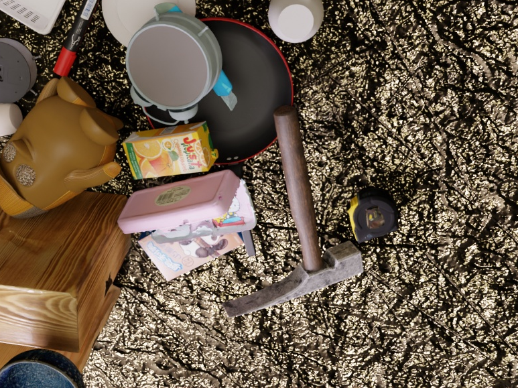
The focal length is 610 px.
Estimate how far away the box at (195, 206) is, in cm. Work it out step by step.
Edge pixels: (117, 222), (251, 199)
Actual span across the line of sight ≈ 19.5 cm
Span in pixels = sqrt((251 - 117)^2 + (222 - 199)^2) = 136 px
Distance = focal length * actual span / span in pixels = 610 * 19.5 / 136 = 87.5 cm
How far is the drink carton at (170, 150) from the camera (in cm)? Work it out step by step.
Edge pixels: (128, 163), (217, 149)
Actual span across the line of sight ≈ 12.5 cm
Span in pixels = sqrt((217 - 128)^2 + (163 - 149)^2) = 90 px
Distance = focal length * actual span / span in pixels = 610 * 12.5 / 90 = 84.7 cm
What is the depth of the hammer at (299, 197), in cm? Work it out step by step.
Edge pixels: (284, 105), (284, 302)
Actual span across the line of sight ≈ 27.8 cm
Span in pixels = 302 - 105 = 197 px
Distance = focal length * actual span / span in pixels = 610 * 27.8 / 197 = 86.1 cm
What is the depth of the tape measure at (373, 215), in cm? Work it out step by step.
Edge pixels: (366, 188), (381, 236)
Actual span across the line of sight ≈ 7.4 cm
Span in pixels = sqrt((381 - 366)^2 + (236 - 188)^2) = 50 px
Distance = focal length * actual span / span in pixels = 610 * 7.4 / 50 = 90.3 cm
